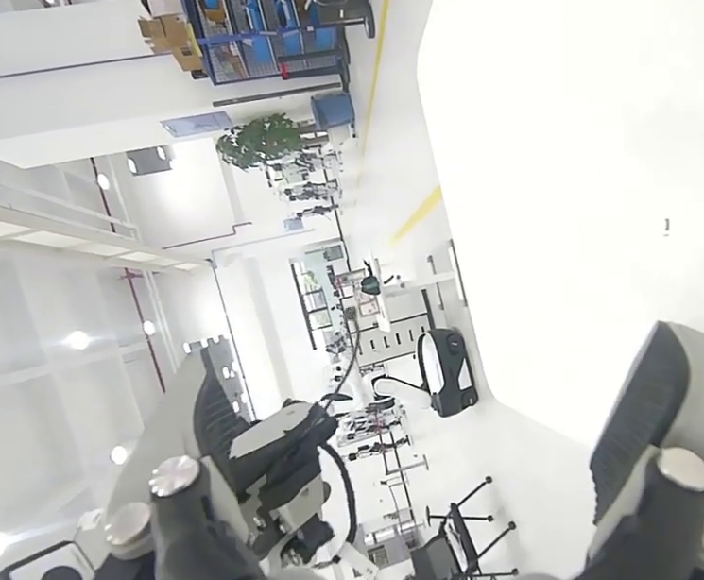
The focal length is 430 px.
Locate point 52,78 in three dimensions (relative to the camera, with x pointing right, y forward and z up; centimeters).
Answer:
(-300.0, 510.0, 213.9)

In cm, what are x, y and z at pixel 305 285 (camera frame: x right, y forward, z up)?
(-64.4, 676.5, 3.2)

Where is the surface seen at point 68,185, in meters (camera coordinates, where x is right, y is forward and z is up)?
(-3.814, 6.684, 1.394)

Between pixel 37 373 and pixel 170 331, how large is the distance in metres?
2.09

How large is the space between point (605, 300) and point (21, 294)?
715.5cm

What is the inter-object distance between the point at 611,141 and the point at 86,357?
23.951ft

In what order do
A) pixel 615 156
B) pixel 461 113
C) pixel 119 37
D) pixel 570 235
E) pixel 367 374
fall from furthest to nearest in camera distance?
pixel 119 37, pixel 367 374, pixel 461 113, pixel 570 235, pixel 615 156

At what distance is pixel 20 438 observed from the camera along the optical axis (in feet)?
17.08

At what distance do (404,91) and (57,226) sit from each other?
4.93 m

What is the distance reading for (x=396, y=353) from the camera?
3930 mm

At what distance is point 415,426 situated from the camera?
5284mm

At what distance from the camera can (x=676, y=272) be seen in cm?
25.1

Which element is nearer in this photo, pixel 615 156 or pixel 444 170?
pixel 615 156

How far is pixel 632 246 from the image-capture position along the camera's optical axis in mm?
290

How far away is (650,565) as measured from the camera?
0.174 ft

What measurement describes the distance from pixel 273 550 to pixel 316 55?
5.51m

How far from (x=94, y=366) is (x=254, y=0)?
202.17 inches

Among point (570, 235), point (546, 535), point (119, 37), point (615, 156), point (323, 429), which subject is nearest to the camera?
point (323, 429)

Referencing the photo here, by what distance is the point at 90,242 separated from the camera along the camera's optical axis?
641.4cm

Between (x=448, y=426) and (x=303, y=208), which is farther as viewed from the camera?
(x=303, y=208)

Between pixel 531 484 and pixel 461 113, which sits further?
pixel 531 484

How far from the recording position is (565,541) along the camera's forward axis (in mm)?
2075

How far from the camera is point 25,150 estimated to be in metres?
5.38
